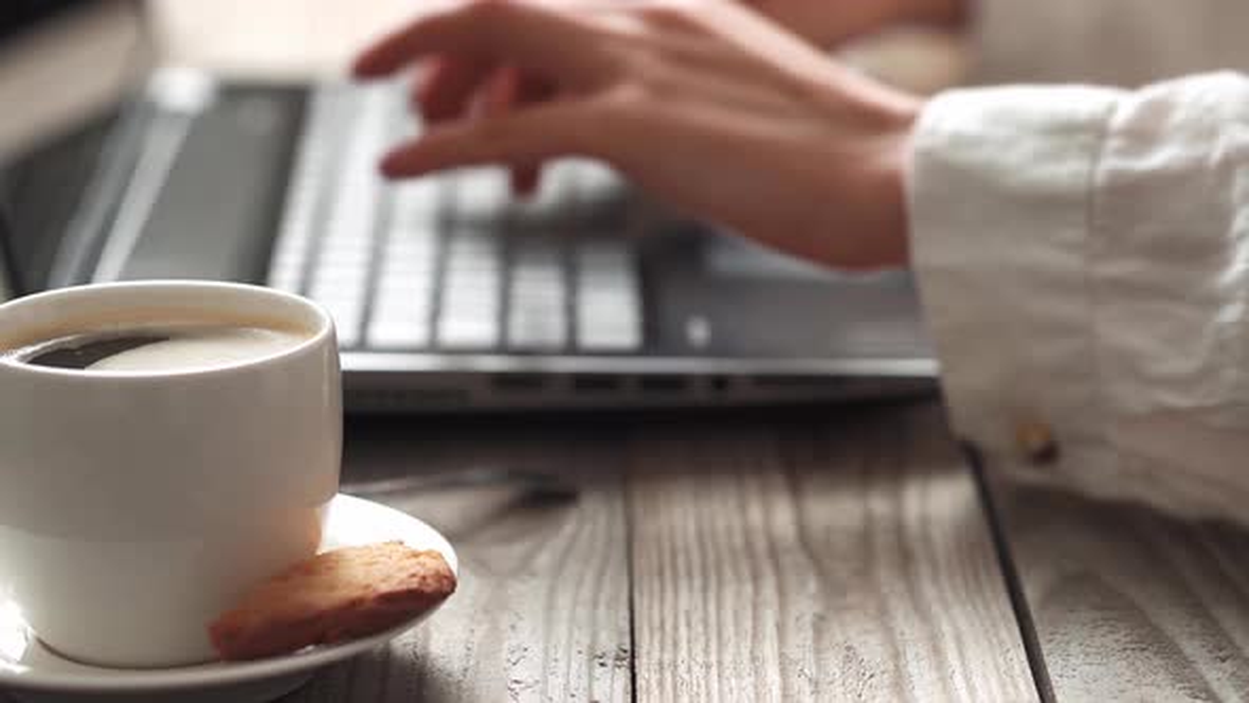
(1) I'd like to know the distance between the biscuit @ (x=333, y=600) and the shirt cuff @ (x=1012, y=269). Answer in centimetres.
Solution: 23.3 cm
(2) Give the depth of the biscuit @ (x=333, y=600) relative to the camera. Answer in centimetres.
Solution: 55.6 cm
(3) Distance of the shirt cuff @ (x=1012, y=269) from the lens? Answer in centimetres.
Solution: 69.7 cm
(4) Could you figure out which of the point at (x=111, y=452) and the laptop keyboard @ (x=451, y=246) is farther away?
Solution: the laptop keyboard @ (x=451, y=246)
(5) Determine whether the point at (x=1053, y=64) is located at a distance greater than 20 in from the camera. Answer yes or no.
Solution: yes
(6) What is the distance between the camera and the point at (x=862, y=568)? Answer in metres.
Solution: 0.648 m
